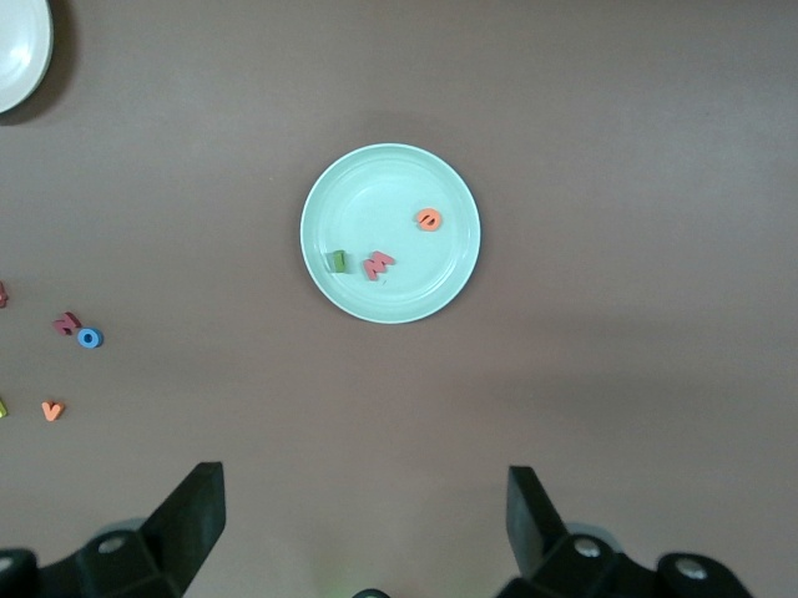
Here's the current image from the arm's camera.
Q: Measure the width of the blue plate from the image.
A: roughly 7.8 in
